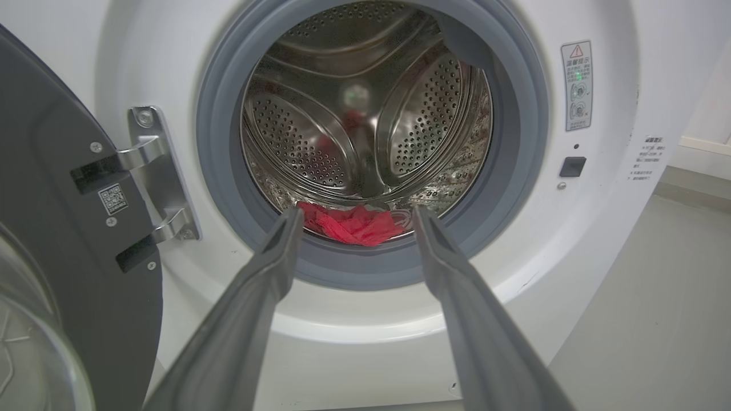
Q1. Depth-wise, the steel drum at (x=366, y=115) or pixel (x=509, y=269): which comes first?
A1. pixel (x=509, y=269)

Q2. Is pixel (x=573, y=47) nearer the camera than pixel (x=549, y=281), or is it the reverse?
A2. pixel (x=573, y=47)

Q3. Say which is more distant from the camera: pixel (x=113, y=230) or pixel (x=448, y=138).
A3. pixel (x=448, y=138)

Q4. Give the depth of pixel (x=627, y=305) relative to the camera. Use cm. Just the number.
A4. 70.6

Q5. From where this photo was taken, how far away is pixel (x=87, y=195), in cm? Just the number.
A5. 19.9

